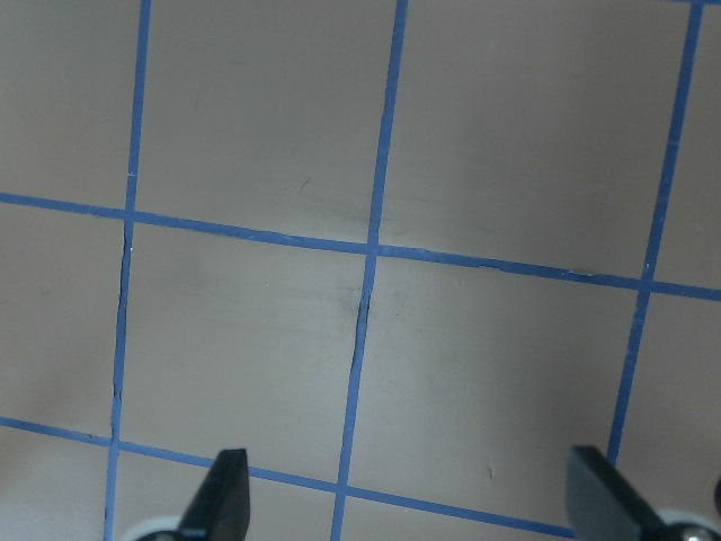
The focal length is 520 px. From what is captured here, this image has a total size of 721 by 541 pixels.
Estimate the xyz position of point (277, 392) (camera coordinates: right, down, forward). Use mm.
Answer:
(-85, 120, 508)

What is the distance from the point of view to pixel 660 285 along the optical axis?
44.9cm

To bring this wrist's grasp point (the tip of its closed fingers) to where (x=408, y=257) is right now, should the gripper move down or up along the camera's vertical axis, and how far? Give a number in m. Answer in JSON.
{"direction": "up", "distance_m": 0.069}

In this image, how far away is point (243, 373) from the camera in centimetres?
51.0

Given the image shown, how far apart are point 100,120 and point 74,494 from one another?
391mm

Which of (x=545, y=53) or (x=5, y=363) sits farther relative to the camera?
(x=5, y=363)

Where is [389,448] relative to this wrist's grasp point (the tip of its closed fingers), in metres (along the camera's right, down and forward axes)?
(0.011, 0.112, 0.338)

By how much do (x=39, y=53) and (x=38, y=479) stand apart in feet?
1.446

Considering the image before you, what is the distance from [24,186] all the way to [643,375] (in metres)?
0.618

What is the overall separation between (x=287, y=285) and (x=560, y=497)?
1.052 feet

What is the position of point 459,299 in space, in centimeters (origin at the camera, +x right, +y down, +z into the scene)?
(8.5, 2.7, 47.4)

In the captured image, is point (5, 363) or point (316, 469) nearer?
point (316, 469)

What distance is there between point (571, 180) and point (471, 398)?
0.701 feet

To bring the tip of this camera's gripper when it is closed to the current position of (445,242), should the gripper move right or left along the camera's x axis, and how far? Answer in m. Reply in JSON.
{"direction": "right", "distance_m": 0.060}

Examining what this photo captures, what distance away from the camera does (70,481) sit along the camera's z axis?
0.552m

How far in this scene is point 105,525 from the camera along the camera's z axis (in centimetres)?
55.2

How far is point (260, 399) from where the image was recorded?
511 mm

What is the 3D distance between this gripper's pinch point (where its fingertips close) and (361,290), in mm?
327

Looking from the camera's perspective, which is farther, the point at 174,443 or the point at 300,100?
the point at 174,443

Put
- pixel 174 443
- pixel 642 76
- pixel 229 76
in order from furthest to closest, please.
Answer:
pixel 174 443 → pixel 229 76 → pixel 642 76

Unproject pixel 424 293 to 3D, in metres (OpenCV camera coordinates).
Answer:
(0.054, 0.022, 0.478)

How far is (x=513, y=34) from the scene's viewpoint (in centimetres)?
44.3

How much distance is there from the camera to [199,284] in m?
0.507

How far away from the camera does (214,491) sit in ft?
0.398

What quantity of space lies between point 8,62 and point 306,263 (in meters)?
0.358

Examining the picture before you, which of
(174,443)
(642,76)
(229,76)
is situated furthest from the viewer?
(174,443)

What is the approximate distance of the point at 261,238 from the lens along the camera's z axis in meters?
0.493
